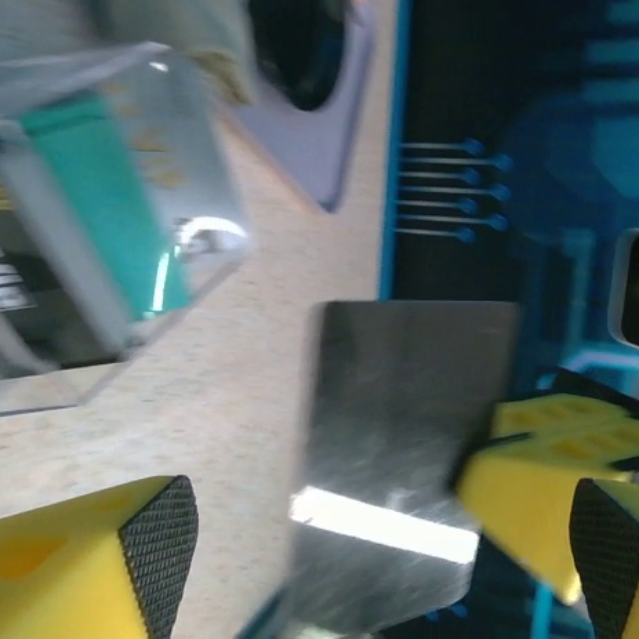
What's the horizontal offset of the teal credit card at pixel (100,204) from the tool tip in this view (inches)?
4.0 in to the left
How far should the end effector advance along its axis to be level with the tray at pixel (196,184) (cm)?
15.9 cm
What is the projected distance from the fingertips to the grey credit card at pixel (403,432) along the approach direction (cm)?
3.2 cm
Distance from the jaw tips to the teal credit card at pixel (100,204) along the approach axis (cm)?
11.6 cm
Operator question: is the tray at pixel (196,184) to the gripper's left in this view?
Yes
